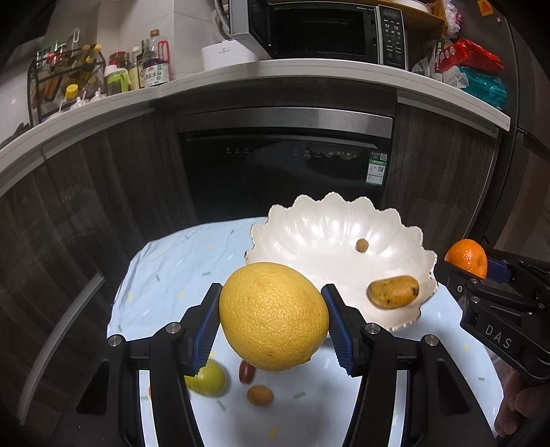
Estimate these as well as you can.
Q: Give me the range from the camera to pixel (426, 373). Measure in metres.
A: about 0.044 m
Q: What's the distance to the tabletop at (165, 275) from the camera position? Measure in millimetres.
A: about 328 mm
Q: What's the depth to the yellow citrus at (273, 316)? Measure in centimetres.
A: about 8.1 cm
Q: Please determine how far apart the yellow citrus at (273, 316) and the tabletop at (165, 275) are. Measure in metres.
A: about 0.312 m
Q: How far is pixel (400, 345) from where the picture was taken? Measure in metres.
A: about 0.064 m
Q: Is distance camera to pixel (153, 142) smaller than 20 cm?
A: no
